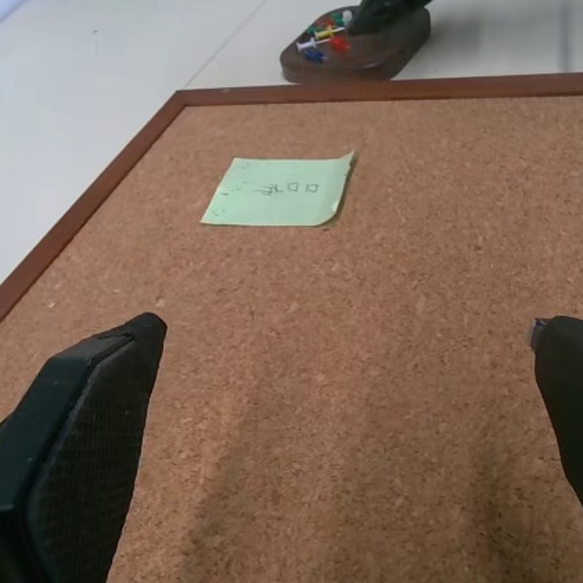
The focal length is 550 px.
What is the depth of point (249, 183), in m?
0.278
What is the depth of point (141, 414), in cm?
9.3
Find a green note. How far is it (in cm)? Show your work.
Location: (263, 193)
Opposite edges: (215, 194), (342, 188)
Size in the image = √((342 − 215)² + (194 − 188)²) = 127 px
Actual size ≈ 6.6 cm
Distance from the camera = focal length × actual size ÷ size in the image = 550 × 6.6 ÷ 127 = 28.6 cm
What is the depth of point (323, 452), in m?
0.169
